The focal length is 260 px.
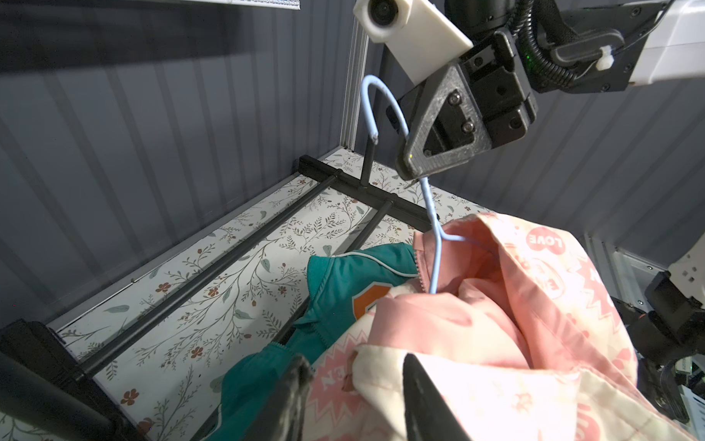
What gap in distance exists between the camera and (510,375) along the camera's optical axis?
4.92 inches

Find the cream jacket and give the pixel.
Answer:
(502, 329)

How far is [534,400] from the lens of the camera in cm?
12.8

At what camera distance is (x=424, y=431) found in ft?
0.219

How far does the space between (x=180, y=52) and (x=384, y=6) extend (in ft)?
1.149

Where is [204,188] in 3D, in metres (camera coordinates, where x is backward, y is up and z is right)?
(-0.503, 0.059, -0.288)

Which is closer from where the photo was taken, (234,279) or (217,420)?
(217,420)

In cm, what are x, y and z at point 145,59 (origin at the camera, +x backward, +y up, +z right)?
(-34.3, 20.1, -27.6)

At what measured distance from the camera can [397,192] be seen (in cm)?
70.7

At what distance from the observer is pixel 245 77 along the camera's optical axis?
0.483 metres

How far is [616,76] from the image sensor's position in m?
0.221

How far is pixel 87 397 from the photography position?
0.881 feet

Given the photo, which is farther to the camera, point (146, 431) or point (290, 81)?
point (290, 81)

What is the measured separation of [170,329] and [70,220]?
188mm

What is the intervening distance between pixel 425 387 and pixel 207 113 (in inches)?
20.07

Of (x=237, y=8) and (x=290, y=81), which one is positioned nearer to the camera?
(x=237, y=8)

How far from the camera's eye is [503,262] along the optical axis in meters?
0.177

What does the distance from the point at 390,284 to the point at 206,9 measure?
453 millimetres
